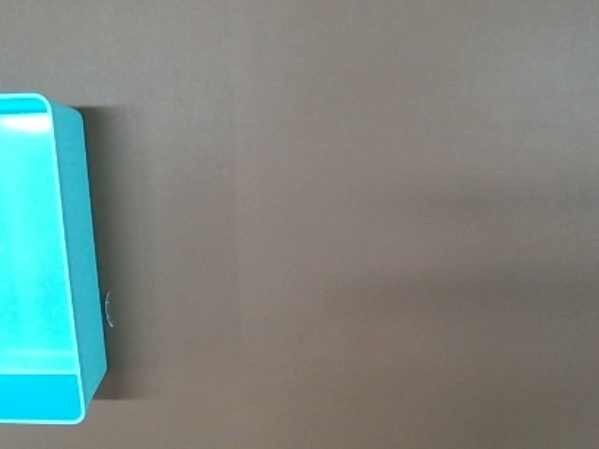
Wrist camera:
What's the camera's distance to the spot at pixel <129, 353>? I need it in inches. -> 25.2 inches.
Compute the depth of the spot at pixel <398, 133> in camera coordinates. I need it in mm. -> 604 millimetres.
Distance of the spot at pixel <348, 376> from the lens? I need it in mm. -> 646 millimetres.
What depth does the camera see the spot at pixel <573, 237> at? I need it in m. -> 0.623 metres.
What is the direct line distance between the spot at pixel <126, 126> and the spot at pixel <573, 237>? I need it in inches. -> 19.4 inches.
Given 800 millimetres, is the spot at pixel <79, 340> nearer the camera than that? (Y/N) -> Y.
